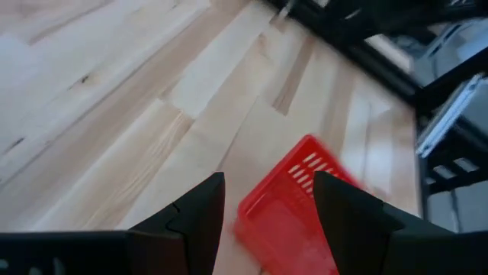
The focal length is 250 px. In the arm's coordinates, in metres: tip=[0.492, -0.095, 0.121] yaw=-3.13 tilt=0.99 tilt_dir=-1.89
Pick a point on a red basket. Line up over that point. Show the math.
Red basket: pixel (278, 231)
Going straight down, the gripper lands at: (192, 235)
Error right in the picture ≈ 0.081 m
Error up in the picture ≈ 0.010 m
Picture right, in the arm's axes = (cos(yaw), sin(yaw)) = (cos(-3.13), sin(-3.13)) = (-1.000, -0.012)
Picture up, in the arm's axes = (-sin(yaw), cos(yaw)) = (0.012, -1.000)
Move = error right × picture right + error up × picture up = 0.081 × (-1.000, -0.012) + 0.010 × (0.012, -1.000) = (-0.081, -0.011) m
New position = tip + move = (0.492, -0.095) + (-0.081, -0.011) = (0.411, -0.106) m
Distance to move = √((-0.081)² + (-0.011)²) = 0.082 m
Lined up before the move (within 0.02 m)? 0.082 ≥ 0.02, so no
